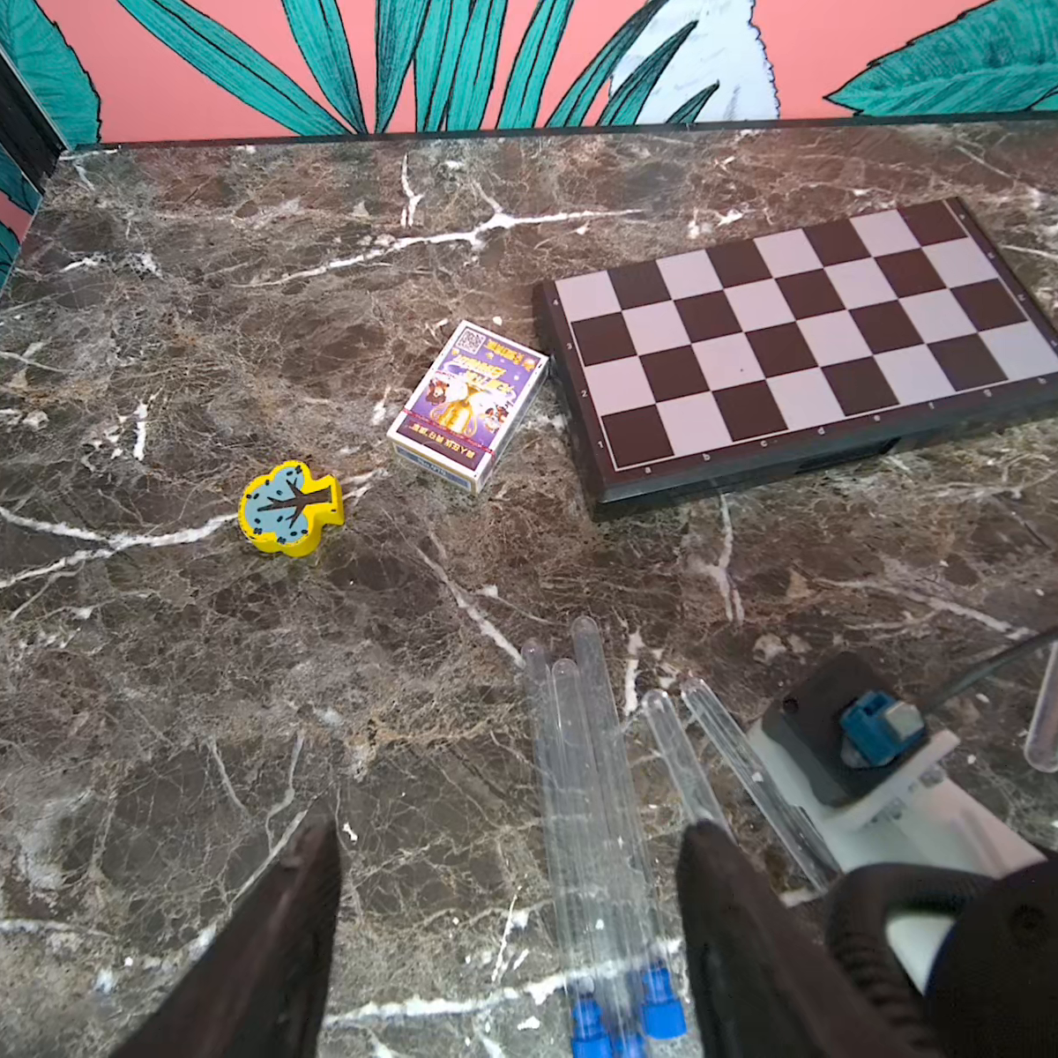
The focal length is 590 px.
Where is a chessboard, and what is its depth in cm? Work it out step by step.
Pixel: (815, 346)
Opposite edges: (567, 400), (1031, 299)
Apparent size = sqrt((1031 - 567)^2 + (400 - 299)^2) = 475 px
Real size ≈ 27.8 cm
Depth = focal length * real size / apparent size = 590 * 27.8 / 475 = 34.5 cm
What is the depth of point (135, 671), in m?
0.307
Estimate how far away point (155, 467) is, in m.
0.355
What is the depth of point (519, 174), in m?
0.444
